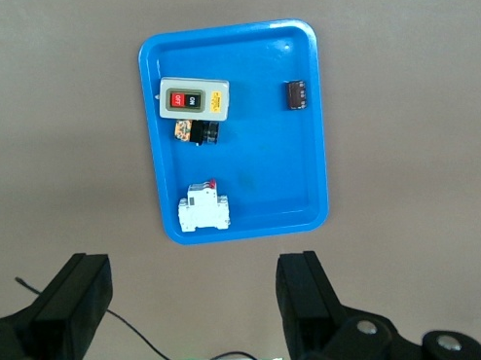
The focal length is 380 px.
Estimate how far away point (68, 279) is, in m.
0.162
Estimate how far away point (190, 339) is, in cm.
67.4
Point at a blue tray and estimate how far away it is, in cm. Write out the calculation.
Location: (266, 162)
Opposite edges: (225, 27), (249, 237)
Size in the image = sqrt((249 - 225)**2 + (237 - 27)**2) = 211 px
Real size ~ 32.8 cm
Distance from the camera = focal length * real size / size in the image = 380 * 32.8 / 211 = 59.1 cm
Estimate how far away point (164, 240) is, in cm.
63.8
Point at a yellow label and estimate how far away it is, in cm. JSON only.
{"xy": [216, 96], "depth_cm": 54.1}
